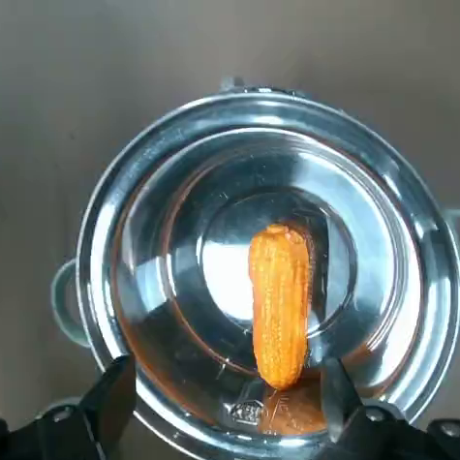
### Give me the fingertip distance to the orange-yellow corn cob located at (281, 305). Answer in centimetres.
12.2

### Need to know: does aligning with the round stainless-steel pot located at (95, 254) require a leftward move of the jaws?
Yes.

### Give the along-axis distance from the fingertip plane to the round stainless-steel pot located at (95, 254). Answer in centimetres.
10.2

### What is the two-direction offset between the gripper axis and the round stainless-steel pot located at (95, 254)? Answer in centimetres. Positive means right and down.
-9.8, -2.9

